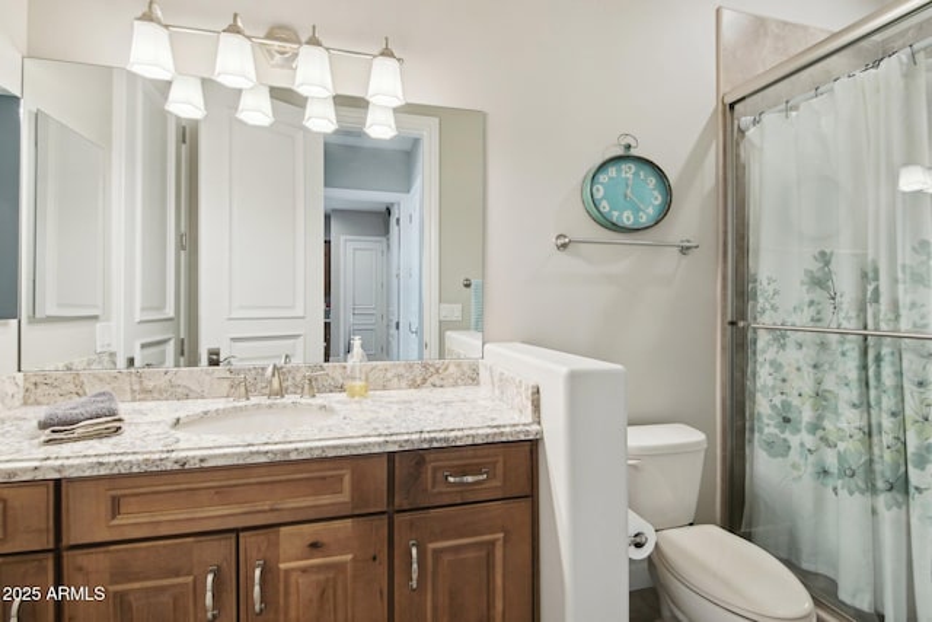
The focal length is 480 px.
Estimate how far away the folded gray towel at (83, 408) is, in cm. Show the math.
Edge pixels: (38, 419), (117, 402)
Real size ≈ 18.9 cm
Size in pixels = √((117 − 38)² + (419 − 402)²) = 81 px
Depth = focal length × real size ÷ size in pixels = 480 × 18.9 ÷ 81 = 112.0 cm
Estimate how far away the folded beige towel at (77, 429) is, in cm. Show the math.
Edge pixels: (40, 438), (123, 425)
Real size ≈ 18.8 cm
Size in pixels = √((123 − 40)² + (438 − 425)²) = 84 px
Depth = focal length × real size ÷ size in pixels = 480 × 18.8 ÷ 84 = 107.4 cm
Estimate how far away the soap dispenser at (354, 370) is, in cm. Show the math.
Edge pixels: (356, 335), (356, 398)
Real size ≈ 20.9 cm
Size in pixels = 398 − 335 = 63 px
Depth = focal length × real size ÷ size in pixels = 480 × 20.9 ÷ 63 = 159.2 cm
